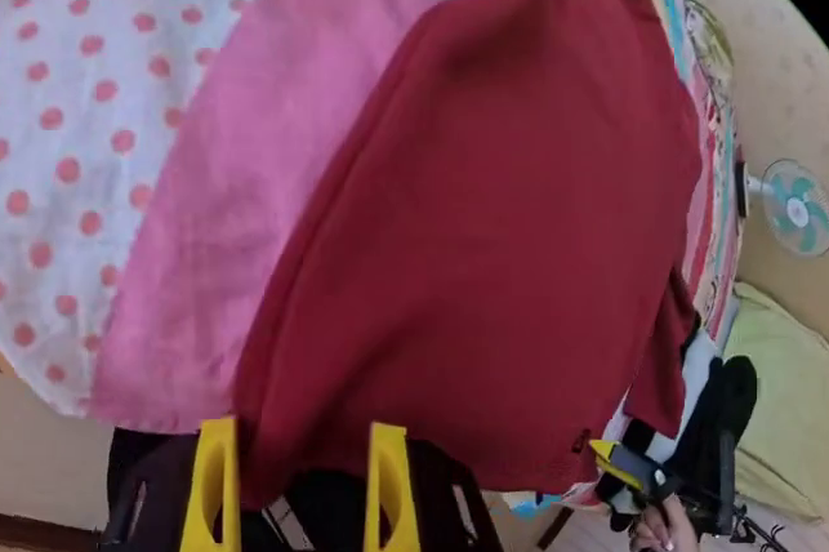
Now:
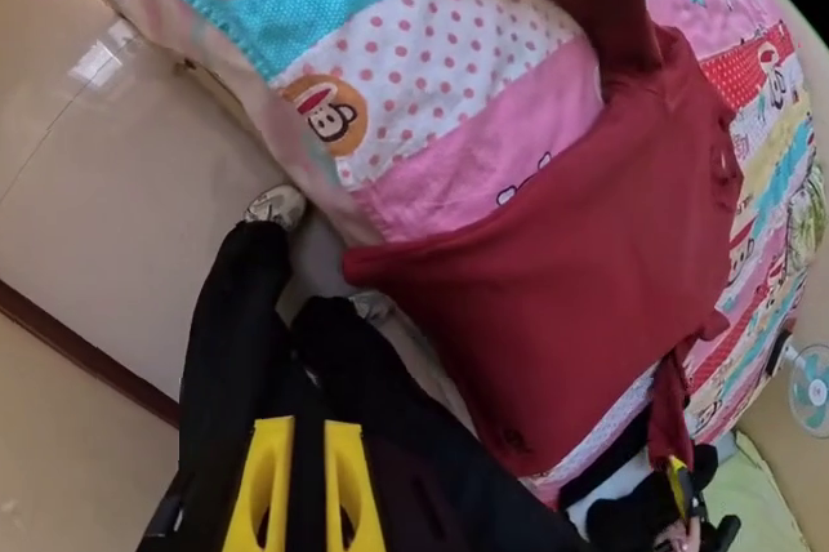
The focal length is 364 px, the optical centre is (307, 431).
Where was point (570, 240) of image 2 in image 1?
[494, 260]
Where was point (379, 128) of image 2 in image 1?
[14, 332]
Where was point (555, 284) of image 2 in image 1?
[496, 343]
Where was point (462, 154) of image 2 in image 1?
[189, 254]
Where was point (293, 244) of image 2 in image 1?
hidden
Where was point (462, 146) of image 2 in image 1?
[178, 240]
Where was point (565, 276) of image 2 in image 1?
[508, 320]
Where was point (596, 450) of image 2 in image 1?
[620, 433]
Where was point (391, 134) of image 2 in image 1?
[42, 323]
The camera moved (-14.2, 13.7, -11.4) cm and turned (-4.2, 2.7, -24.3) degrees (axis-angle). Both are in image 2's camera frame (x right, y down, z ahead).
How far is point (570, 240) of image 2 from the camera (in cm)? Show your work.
Match in image 1: (494, 260)
Lens distortion: too large to triangulate
Estimated depth ~ 28.1 cm
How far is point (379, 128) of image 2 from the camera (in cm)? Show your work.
Match in image 1: (14, 332)
Lens distortion: too large to triangulate
Estimated depth ~ 21.3 cm
